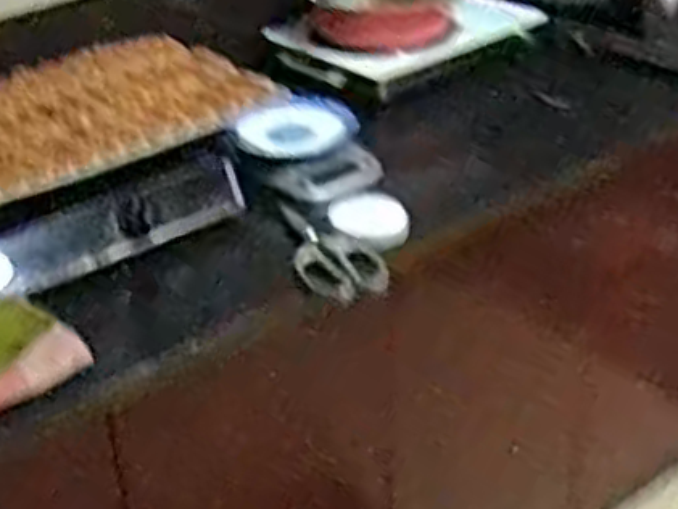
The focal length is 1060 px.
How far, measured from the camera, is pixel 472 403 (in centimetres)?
182.0

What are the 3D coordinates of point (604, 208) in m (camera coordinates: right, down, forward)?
(0.409, -0.076, 1.793)

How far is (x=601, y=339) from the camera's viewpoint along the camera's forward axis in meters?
1.874

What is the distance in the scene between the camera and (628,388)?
1.933 metres

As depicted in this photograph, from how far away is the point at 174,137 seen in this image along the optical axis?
1292 mm

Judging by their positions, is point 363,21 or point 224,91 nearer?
point 224,91

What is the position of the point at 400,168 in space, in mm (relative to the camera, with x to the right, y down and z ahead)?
(88, -134, 1672)

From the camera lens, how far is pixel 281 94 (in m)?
1.402

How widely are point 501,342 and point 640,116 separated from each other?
41.2 centimetres

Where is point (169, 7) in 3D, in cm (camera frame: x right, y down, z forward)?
(-28.0, -41.2, 172.6)

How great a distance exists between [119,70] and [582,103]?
727 mm

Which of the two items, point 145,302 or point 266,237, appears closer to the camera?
point 145,302

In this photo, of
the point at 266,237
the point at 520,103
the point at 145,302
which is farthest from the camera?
the point at 520,103

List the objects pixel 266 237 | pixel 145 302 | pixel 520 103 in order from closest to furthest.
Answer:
pixel 145 302, pixel 266 237, pixel 520 103

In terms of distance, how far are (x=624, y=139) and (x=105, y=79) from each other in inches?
32.12

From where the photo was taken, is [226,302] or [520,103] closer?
[226,302]

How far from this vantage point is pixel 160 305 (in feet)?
4.283

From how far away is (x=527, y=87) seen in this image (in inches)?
67.76

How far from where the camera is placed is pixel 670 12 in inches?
65.69

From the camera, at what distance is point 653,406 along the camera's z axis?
1993 mm

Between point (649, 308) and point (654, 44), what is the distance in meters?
0.458

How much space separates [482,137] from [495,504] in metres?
0.620

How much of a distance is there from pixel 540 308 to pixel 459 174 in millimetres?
268
